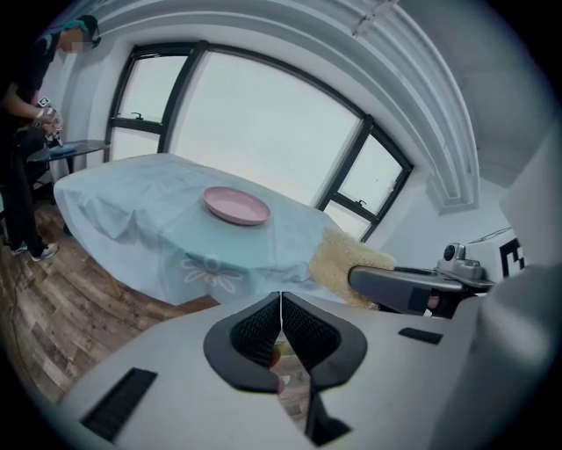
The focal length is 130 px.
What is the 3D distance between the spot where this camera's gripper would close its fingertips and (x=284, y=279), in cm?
24.6

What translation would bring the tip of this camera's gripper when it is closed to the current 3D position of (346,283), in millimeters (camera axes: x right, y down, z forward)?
(56, 3, 8)

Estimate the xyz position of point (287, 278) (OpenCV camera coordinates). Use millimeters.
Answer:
(15, 139, 343)

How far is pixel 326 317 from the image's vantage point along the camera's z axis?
0.063 m

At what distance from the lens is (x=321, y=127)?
3.307 feet

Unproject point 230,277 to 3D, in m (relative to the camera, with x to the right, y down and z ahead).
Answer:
(-0.119, 0.118, 0.286)

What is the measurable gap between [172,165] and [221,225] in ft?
1.655

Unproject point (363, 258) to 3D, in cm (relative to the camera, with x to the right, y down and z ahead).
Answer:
(7.7, 3.1, 11.2)

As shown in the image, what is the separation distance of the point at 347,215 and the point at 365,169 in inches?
22.34

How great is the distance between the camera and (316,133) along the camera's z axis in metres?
1.030

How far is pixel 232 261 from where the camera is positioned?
0.868 feet

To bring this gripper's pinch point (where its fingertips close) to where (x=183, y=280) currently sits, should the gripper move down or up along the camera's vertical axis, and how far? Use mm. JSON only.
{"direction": "down", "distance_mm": 86}

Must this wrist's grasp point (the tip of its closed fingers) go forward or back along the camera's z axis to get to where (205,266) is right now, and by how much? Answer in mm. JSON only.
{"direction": "forward", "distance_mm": 155}

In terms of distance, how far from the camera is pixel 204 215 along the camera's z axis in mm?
328

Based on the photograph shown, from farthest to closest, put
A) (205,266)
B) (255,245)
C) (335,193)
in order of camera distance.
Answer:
(335,193) > (255,245) > (205,266)

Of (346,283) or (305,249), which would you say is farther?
(305,249)

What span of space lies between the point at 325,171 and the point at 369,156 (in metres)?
0.528

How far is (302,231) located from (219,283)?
1.081ft

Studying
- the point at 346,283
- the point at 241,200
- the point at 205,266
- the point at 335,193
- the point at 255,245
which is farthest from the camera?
the point at 335,193

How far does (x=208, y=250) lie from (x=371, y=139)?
63.80 inches

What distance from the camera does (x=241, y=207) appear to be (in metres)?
0.456

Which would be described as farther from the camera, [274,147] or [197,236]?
[274,147]

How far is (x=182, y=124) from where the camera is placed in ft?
2.665

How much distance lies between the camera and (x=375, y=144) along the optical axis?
1082 mm

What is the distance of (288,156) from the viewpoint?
1115 millimetres

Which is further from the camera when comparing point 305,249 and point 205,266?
point 305,249

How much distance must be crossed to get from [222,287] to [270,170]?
3.590 ft
